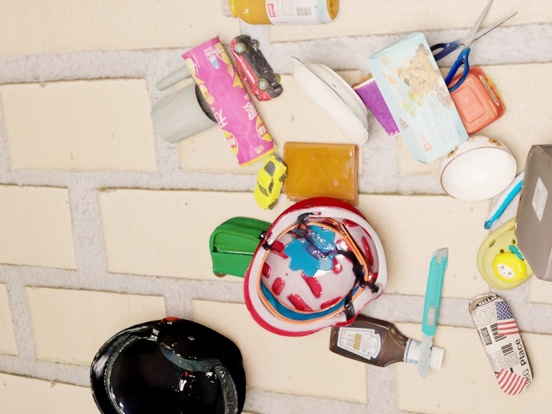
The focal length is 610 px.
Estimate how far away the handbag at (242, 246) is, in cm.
110.1
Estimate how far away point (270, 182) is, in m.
1.042
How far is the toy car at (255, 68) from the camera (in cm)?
102.7
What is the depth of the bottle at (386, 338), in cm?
105.6
